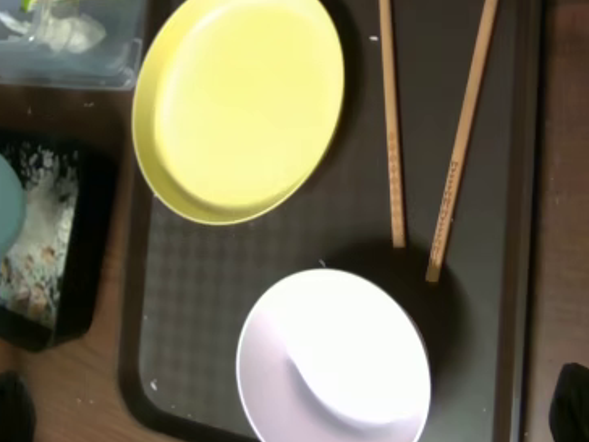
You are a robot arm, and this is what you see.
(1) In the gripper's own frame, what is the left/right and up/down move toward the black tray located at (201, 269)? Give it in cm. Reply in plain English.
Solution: In the gripper frame, pointing the fingers straight at the black tray located at (201, 269) calls for a shift of 6.3 centimetres to the left and 13.0 centimetres down.
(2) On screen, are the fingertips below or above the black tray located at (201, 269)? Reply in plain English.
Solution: In the image, the fingertips are below the black tray located at (201, 269).
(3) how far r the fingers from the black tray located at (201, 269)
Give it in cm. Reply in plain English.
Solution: The gap between the jaw tips and the black tray located at (201, 269) is about 31.3 centimetres.
